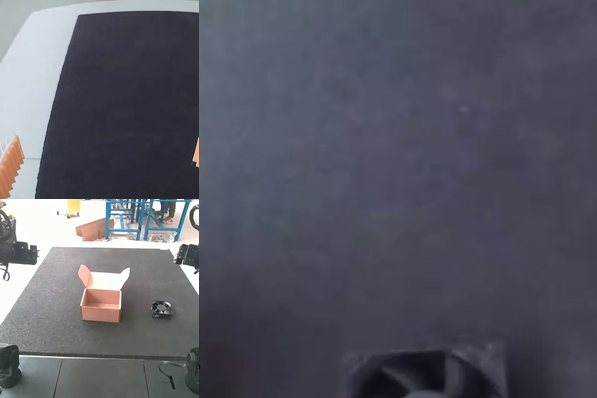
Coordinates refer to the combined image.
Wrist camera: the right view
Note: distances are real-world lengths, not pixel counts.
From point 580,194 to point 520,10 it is 18 cm.
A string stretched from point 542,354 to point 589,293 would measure 5 cm.
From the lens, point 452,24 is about 50 cm away.
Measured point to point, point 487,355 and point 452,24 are 28 cm apart.
